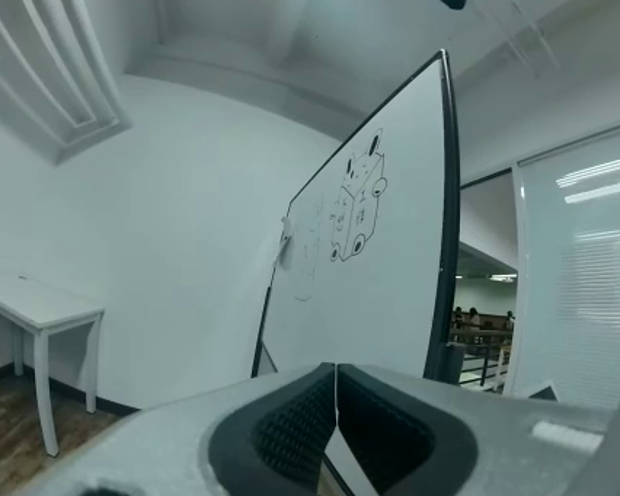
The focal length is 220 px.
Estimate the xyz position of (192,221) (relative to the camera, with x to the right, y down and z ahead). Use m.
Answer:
(-0.831, -0.189, 1.488)

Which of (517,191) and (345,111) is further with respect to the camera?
(345,111)

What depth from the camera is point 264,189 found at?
1684 mm

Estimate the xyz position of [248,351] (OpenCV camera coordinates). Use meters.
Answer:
(-0.460, 0.743, 1.487)

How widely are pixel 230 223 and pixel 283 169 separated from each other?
61.1cm

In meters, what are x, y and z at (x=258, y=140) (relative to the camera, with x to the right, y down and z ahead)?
(-0.439, -0.895, 1.736)

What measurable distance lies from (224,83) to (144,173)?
1.168 meters

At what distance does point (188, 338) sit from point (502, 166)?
295.2cm

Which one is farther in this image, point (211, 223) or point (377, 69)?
point (377, 69)

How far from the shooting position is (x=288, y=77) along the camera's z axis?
205.2cm

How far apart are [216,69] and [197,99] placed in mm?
546

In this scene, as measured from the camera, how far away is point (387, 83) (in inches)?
87.40

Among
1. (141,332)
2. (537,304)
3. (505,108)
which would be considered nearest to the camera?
(537,304)

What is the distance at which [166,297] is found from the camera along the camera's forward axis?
136.6 cm

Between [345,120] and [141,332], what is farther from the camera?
[345,120]

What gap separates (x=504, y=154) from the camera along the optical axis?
5.230 feet

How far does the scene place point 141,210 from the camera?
1382 millimetres

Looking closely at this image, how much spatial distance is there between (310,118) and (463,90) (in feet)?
6.732

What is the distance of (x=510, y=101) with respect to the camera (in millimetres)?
1564

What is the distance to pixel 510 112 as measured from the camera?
1.562 metres

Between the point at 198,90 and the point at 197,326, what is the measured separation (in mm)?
1931

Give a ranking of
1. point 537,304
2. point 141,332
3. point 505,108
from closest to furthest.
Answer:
point 537,304, point 141,332, point 505,108

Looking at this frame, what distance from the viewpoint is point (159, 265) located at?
137.9 cm
